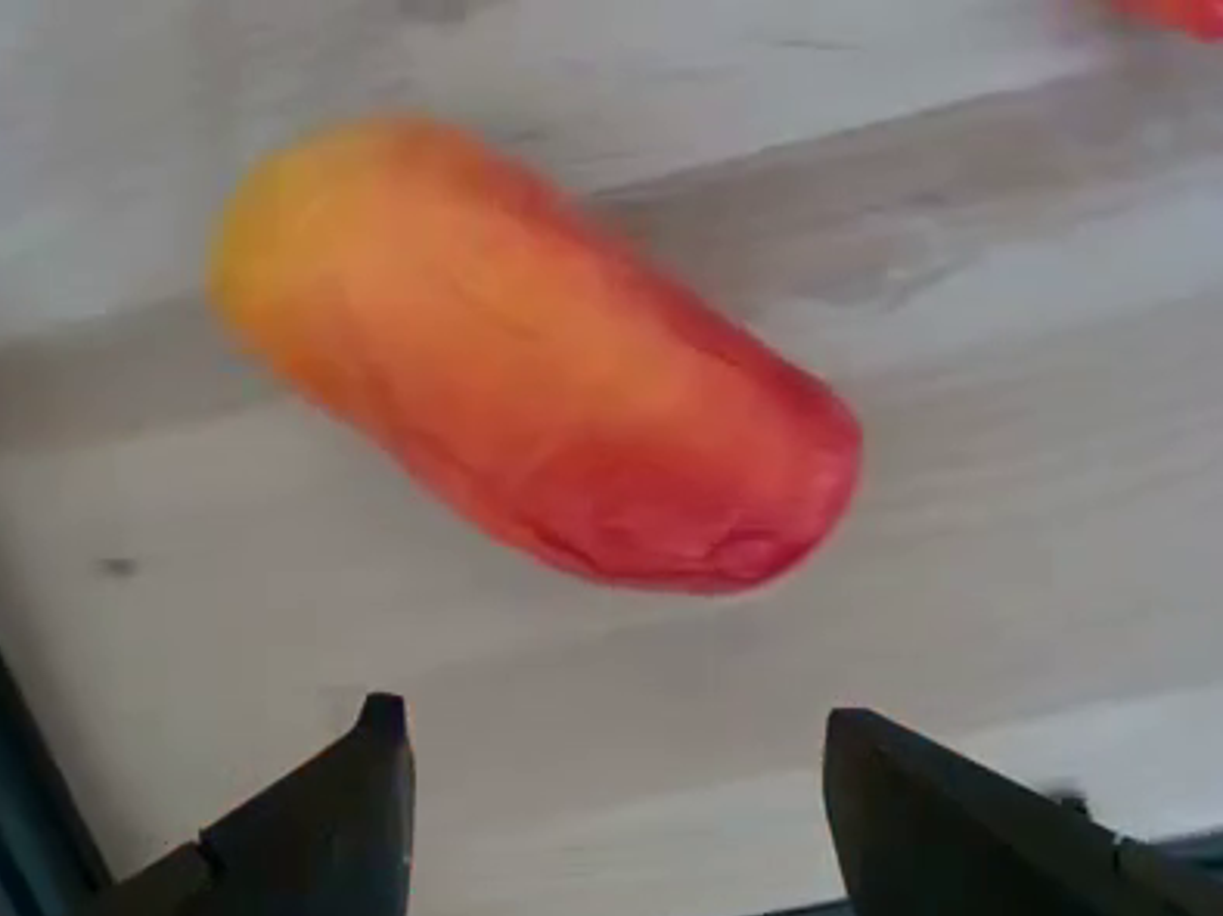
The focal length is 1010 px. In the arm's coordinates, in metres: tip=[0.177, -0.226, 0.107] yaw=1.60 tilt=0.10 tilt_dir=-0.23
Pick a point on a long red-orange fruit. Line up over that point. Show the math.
Long red-orange fruit: at (532, 352)
Where the gripper would land: (597, 536)
Offset right in the image ≈ -0.010 m
Offset up in the image ≈ 0.030 m
Image right, in the arm's axes = (cos(yaw), sin(yaw)) = (cos(1.60), sin(1.60)) = (-0.029, 1.000)
Image up, in the arm's axes = (-sin(yaw), cos(yaw)) = (-1.000, -0.029)
Move = offset right · image right + offset up · image up = -0.010 · (-0.029, 1.000) + 0.030 · (-1.000, -0.029) = (-0.030, -0.011) m
Target = tip + move = (0.177, -0.226) + (-0.030, -0.011) = (0.147, -0.237) m
Distance to move = √((-0.030)² + (-0.011)²) = 0.032 m
Already lined up (within 0.02 m)? 0.032 ≥ 0.02, so no
